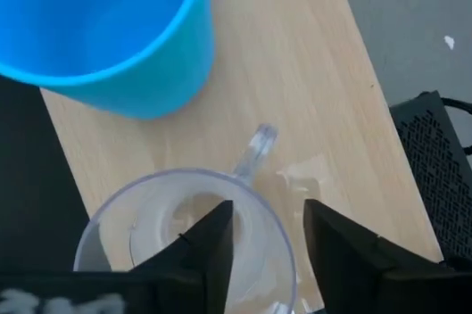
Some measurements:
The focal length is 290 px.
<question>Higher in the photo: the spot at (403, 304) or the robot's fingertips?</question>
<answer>the robot's fingertips</answer>
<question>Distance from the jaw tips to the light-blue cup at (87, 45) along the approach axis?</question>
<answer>approximately 6.9 cm</answer>
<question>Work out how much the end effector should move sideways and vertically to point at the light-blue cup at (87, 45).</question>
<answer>9.2 cm to the left; 6.1 cm up</answer>
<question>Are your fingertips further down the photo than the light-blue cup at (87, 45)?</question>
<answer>yes</answer>
